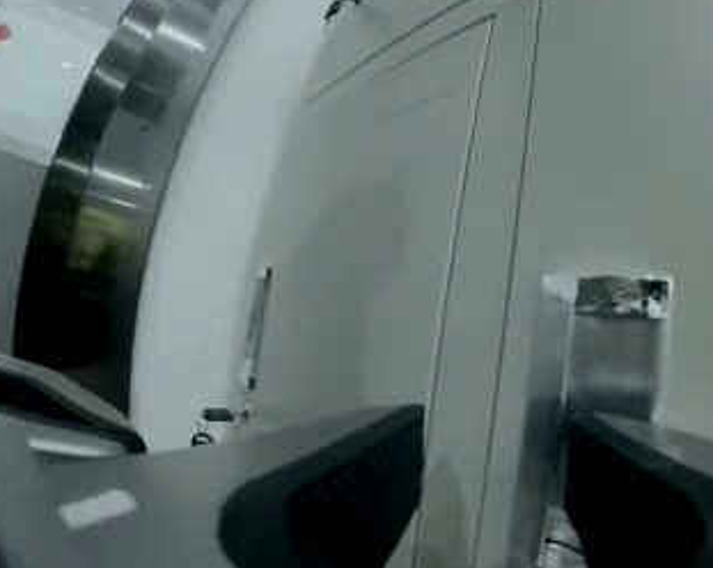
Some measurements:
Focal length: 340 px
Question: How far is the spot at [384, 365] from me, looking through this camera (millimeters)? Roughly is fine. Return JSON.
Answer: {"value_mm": 165}

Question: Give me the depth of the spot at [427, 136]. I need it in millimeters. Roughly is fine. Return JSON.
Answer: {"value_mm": 169}

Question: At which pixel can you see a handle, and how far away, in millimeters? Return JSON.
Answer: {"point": [606, 349], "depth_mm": 79}

